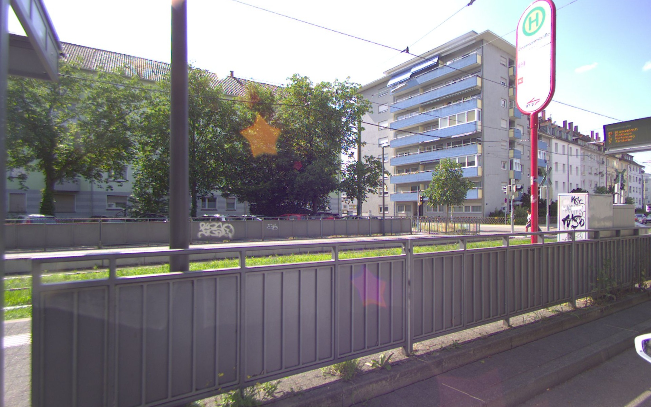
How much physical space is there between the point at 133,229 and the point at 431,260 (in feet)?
33.0

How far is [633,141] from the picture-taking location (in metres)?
8.61

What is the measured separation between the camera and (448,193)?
30.0m

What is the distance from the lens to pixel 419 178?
4971 centimetres

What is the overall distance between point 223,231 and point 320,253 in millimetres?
4730

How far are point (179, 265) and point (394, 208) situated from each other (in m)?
47.2

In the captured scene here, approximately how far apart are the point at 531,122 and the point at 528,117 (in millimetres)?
69

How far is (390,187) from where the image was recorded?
54.2 metres

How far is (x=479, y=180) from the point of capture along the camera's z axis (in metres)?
42.1

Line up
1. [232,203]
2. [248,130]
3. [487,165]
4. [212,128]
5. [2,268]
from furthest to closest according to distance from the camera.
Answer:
[487,165], [232,203], [248,130], [212,128], [2,268]

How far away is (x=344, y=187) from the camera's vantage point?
26.1 metres

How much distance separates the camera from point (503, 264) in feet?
11.4

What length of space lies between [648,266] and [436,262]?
422cm

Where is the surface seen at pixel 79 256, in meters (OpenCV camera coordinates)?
(-6.65, 1.29, 8.93)

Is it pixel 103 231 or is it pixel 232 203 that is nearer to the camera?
pixel 103 231

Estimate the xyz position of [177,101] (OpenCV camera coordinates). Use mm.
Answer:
(-925, -621, 2058)

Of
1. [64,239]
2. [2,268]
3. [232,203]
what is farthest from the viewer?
[232,203]

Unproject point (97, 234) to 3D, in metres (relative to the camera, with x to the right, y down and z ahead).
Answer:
(-7.68, 0.93, 11.12)

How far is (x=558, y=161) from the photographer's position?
5988 centimetres

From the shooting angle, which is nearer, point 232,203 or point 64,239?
point 64,239

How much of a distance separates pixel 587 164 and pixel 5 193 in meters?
92.3

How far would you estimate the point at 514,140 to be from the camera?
47210 millimetres

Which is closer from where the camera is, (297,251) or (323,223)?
(297,251)
